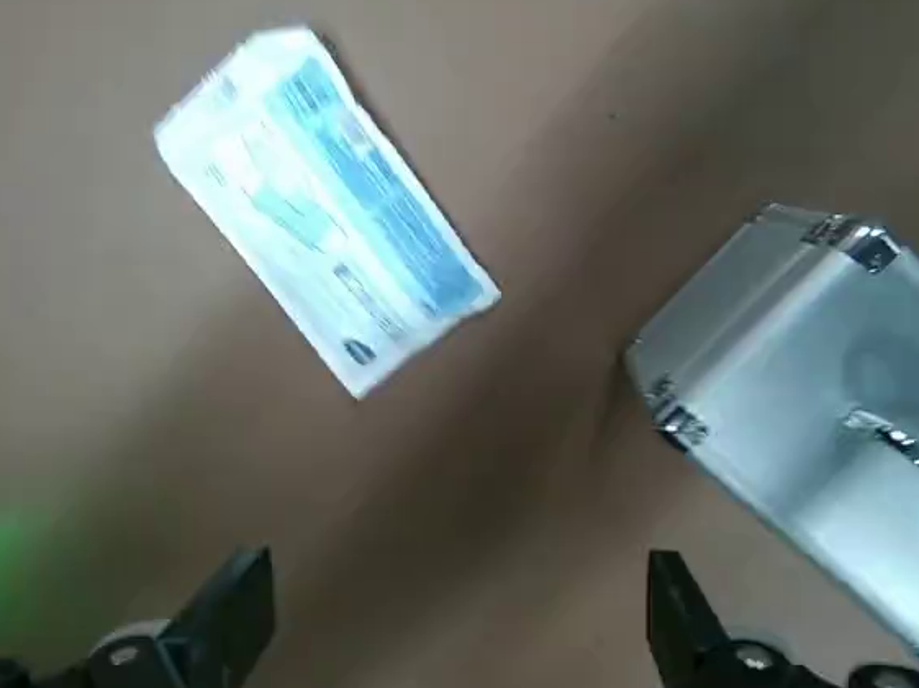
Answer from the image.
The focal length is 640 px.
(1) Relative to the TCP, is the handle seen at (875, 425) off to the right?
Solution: yep
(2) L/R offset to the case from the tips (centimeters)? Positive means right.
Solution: 17.5
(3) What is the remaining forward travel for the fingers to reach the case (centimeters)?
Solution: 18.7
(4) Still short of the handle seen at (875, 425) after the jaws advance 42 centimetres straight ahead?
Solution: nope
